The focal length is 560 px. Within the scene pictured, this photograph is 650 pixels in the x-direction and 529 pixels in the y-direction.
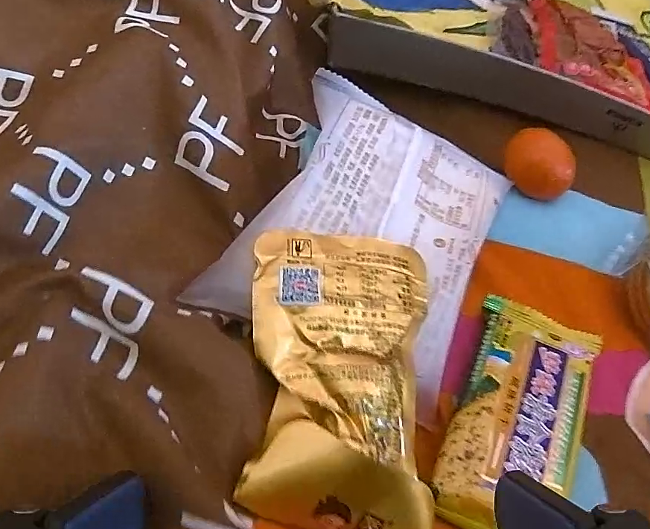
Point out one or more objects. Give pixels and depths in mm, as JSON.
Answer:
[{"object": "crumpled gold pouch", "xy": [340, 388], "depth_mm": 168}, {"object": "small orange fruit", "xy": [539, 163], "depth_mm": 251}, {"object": "yellow bar", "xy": [523, 411], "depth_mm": 195}, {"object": "white packet", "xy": [381, 202], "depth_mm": 211}]

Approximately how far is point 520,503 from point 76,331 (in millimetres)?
133

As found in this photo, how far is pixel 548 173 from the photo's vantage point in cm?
25.2

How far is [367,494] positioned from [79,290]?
10.7 centimetres

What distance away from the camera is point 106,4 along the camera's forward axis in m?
0.219

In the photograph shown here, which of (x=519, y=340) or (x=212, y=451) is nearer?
(x=212, y=451)

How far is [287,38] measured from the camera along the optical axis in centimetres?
26.3

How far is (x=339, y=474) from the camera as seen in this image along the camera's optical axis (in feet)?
0.492

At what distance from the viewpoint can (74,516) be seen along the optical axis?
92 mm

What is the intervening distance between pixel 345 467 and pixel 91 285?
0.306 feet

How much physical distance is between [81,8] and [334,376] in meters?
0.196

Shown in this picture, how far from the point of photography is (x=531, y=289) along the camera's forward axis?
0.248 meters

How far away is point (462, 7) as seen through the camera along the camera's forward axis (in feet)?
1.149

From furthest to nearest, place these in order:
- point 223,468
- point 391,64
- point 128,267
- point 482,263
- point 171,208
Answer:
point 391,64, point 482,263, point 171,208, point 128,267, point 223,468

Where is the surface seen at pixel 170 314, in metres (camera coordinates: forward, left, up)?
(0.167, 0.048, -0.015)

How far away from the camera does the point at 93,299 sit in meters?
0.159

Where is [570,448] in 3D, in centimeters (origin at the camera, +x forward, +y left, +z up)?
(18.4, -9.2, -6.5)

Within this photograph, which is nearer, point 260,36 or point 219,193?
point 219,193
